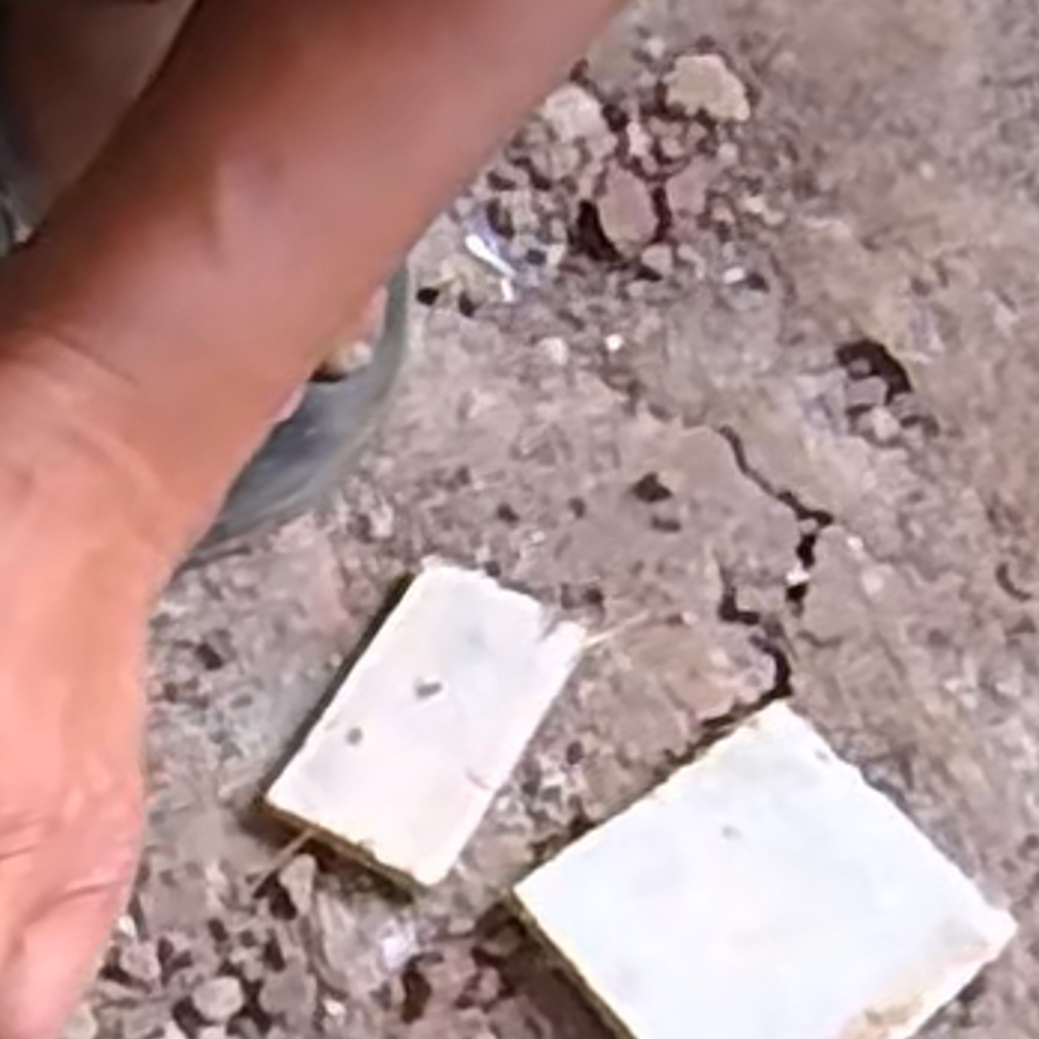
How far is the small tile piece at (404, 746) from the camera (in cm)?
47.0
